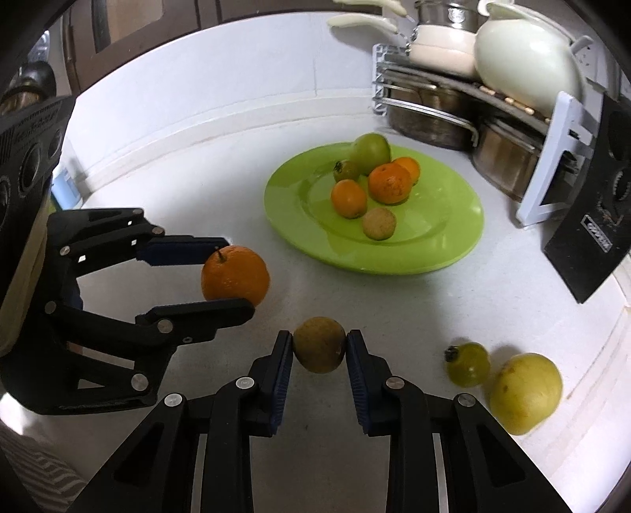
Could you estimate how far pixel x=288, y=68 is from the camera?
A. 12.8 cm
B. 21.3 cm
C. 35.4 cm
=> C
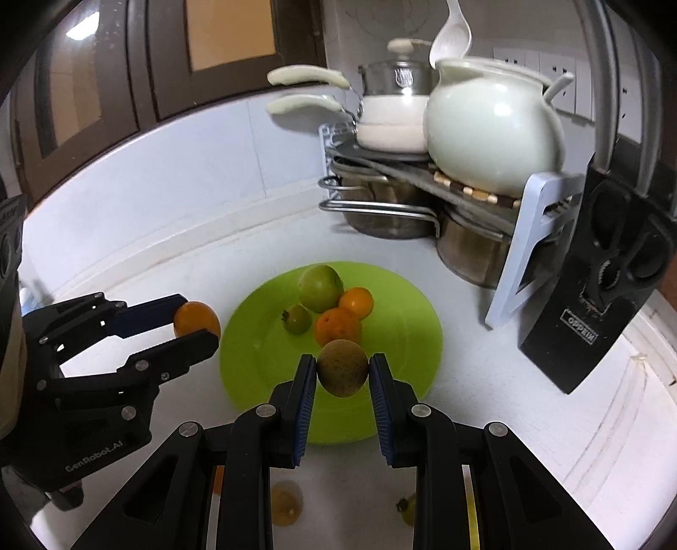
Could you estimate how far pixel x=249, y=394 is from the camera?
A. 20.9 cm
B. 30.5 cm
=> A
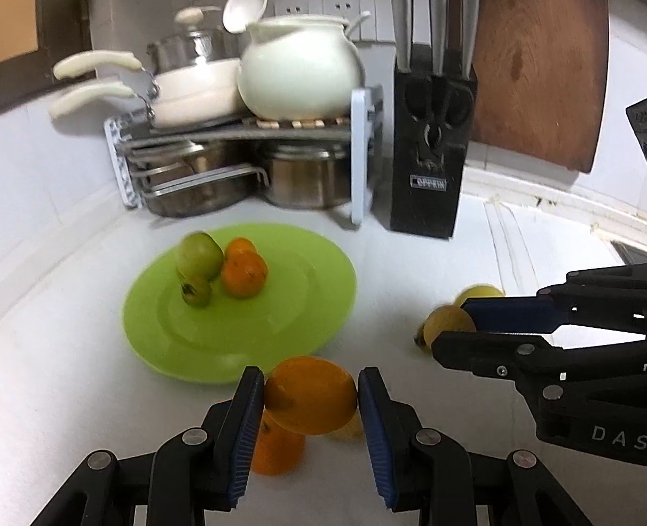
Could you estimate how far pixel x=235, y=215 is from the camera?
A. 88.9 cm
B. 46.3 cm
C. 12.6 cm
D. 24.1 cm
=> B
